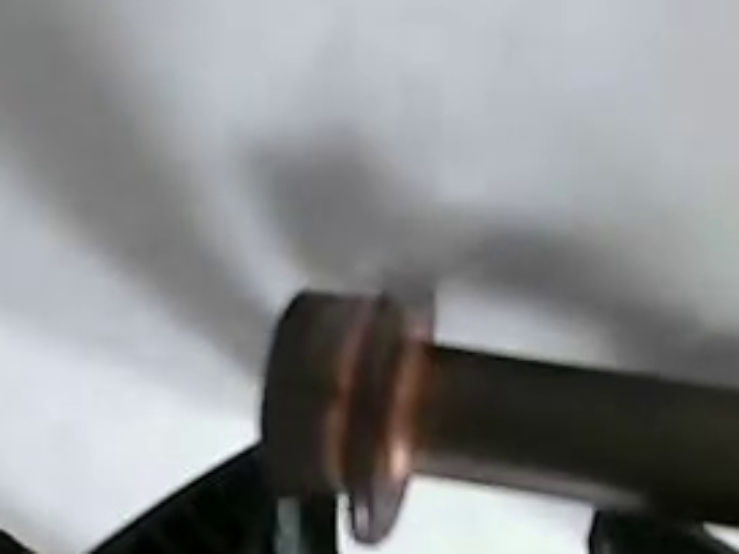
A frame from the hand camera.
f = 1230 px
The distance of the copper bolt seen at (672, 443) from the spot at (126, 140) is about 5 cm.
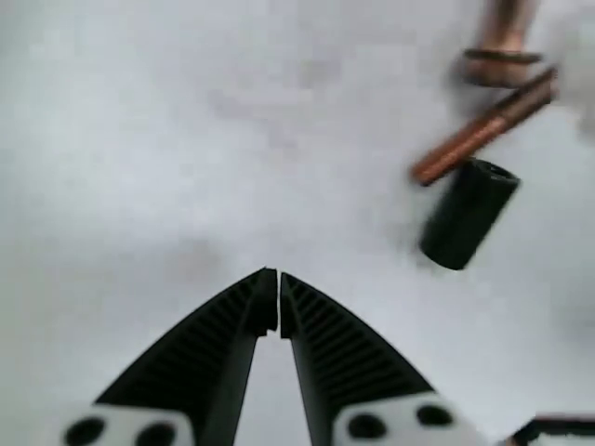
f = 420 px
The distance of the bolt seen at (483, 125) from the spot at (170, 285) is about 12 cm.
